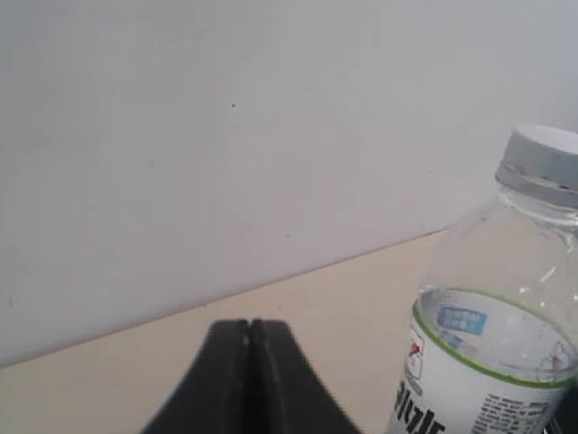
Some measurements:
Query: hey which is further back, the spot at pixel (543, 341) or the spot at pixel (409, 103)
Result: Of the pair the spot at pixel (543, 341) and the spot at pixel (409, 103), the one farther out is the spot at pixel (409, 103).
Query: Which sits further from the lens, the spot at pixel (487, 327) or the spot at pixel (172, 300)?
Result: Between the spot at pixel (172, 300) and the spot at pixel (487, 327), the greater distance from the camera belongs to the spot at pixel (172, 300).
Query: Which is the closer of the two, the spot at pixel (391, 208) or the spot at pixel (371, 10)?
Result: Between the spot at pixel (391, 208) and the spot at pixel (371, 10), the lens is nearest to the spot at pixel (371, 10).
Query: What is the depth value of the spot at pixel (471, 285)?
Result: Looking through the camera, the spot at pixel (471, 285) is about 10.9 in away.
Query: Please determine how far apart the spot at pixel (371, 10) and the spot at pixel (409, 103) are.
Result: The estimated distance from the spot at pixel (409, 103) to the spot at pixel (371, 10) is 4.9 in.
